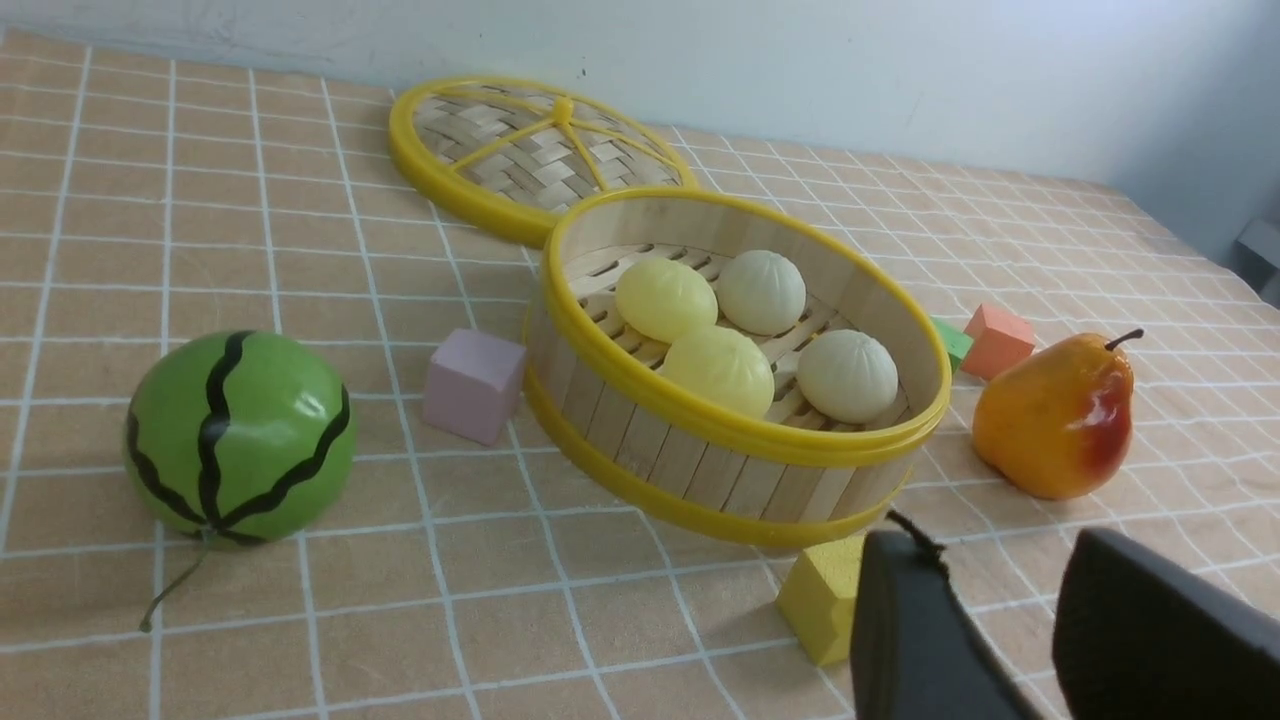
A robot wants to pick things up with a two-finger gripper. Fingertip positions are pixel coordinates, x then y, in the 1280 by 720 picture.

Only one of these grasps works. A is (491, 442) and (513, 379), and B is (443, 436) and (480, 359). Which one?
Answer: B

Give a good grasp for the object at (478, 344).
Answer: [[413, 378], [504, 442]]

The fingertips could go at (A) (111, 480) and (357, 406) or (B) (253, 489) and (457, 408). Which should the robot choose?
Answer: A

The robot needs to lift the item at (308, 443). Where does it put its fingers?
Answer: [[95, 440], [378, 441]]

